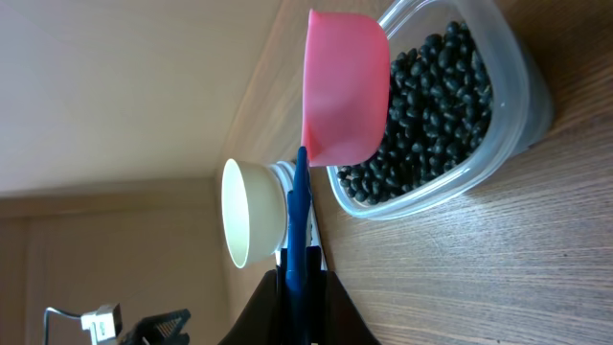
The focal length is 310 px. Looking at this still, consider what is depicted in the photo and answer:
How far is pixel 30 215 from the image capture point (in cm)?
100.5

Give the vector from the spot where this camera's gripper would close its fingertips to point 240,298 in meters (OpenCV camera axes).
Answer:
(-0.188, 0.346, 0.838)

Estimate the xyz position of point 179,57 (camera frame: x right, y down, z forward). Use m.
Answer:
(-0.240, -0.223, 0.600)

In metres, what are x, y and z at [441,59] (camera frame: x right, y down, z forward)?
(0.083, -0.068, 0.186)

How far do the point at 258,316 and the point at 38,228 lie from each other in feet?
4.185

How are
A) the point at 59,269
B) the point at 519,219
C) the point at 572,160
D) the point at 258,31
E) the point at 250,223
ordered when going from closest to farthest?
1. the point at 572,160
2. the point at 519,219
3. the point at 250,223
4. the point at 258,31
5. the point at 59,269

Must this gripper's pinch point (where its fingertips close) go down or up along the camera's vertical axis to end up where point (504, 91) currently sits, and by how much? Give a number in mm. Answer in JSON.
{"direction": "up", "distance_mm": 70}

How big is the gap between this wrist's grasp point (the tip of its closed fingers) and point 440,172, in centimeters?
12.9

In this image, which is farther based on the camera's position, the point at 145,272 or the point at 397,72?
the point at 145,272

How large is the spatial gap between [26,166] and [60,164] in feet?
0.260

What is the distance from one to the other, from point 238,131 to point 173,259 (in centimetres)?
59.3

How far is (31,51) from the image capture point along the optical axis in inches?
20.29

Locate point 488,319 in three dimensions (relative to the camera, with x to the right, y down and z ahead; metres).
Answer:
(0.135, 0.107, 0.223)

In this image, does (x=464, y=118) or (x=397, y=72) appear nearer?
(x=464, y=118)

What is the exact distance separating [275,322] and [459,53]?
0.179 meters

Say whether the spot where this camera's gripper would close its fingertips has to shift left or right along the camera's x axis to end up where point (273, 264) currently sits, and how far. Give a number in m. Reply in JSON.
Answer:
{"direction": "left", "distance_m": 0.061}

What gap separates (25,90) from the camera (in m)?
0.599

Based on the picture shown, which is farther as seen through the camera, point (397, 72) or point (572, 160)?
point (397, 72)

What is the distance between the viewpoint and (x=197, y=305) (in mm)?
1101

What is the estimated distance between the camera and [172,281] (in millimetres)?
1095

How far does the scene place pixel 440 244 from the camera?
0.258 meters

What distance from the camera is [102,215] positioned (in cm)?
107.7

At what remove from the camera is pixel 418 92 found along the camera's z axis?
19.8cm

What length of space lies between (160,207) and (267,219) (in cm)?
87.8

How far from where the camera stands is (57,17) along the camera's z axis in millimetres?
467

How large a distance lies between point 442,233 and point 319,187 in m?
0.210

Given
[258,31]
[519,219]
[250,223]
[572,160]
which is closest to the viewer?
[572,160]
